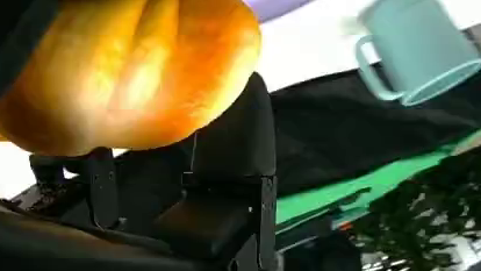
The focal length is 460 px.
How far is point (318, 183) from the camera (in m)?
0.801
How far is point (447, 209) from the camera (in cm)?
336.3
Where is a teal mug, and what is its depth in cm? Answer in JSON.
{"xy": [424, 54], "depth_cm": 40.3}
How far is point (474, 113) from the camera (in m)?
0.872
